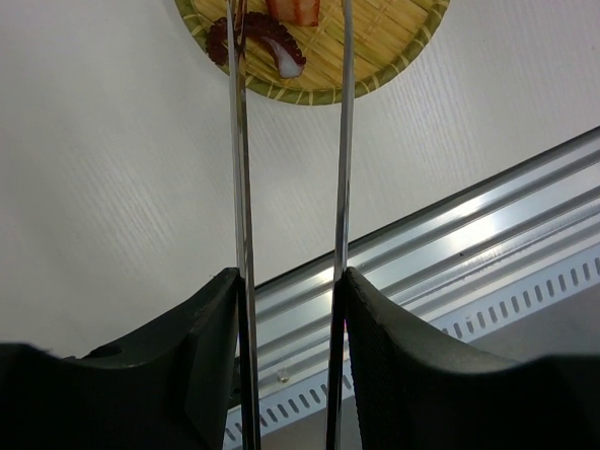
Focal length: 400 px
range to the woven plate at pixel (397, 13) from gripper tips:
20 cm
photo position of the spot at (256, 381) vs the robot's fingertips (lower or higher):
lower
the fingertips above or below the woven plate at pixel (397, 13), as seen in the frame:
below
